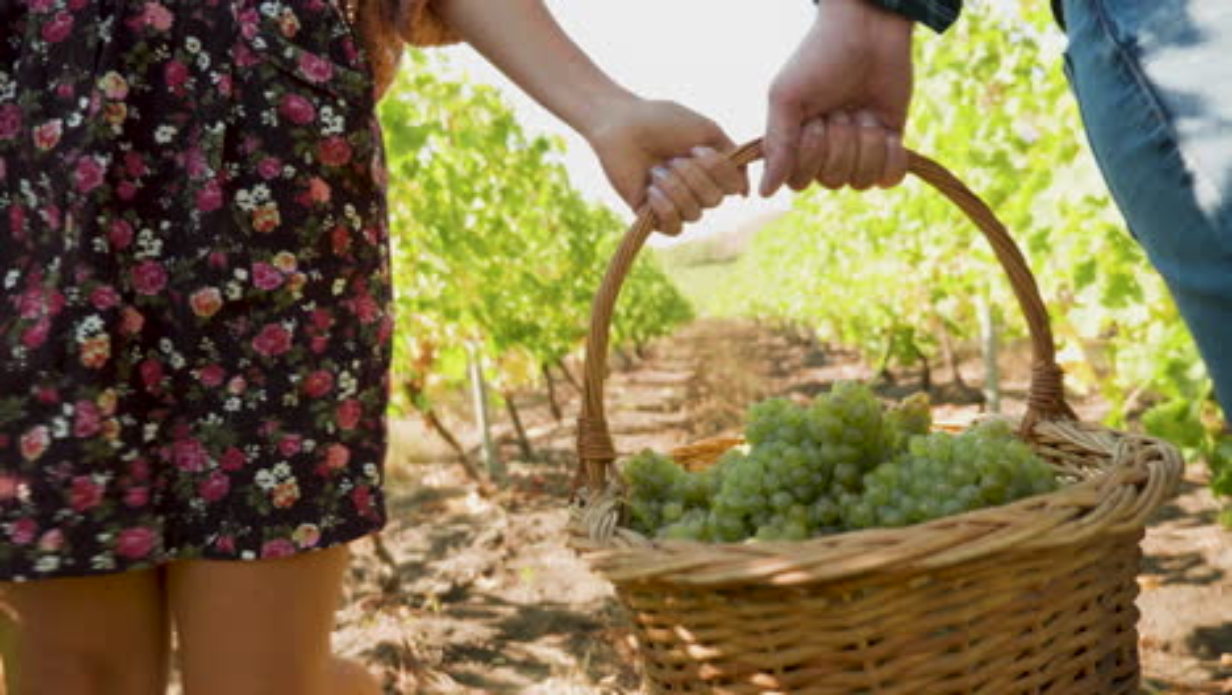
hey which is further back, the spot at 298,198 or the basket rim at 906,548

spot at 298,198

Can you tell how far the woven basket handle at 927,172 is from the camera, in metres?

1.188

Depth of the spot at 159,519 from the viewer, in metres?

1.161

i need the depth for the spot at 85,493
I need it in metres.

1.143

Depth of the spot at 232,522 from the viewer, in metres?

1.160

